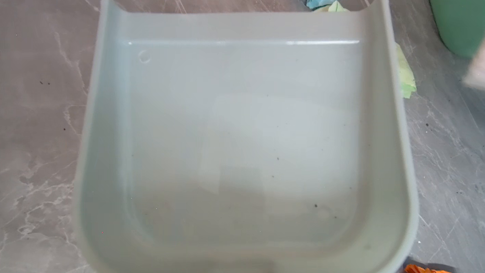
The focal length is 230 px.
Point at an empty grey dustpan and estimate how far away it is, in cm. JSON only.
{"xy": [243, 128], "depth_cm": 10.6}
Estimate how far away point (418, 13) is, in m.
0.298
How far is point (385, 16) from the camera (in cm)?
10.1
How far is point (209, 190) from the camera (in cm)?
10.1
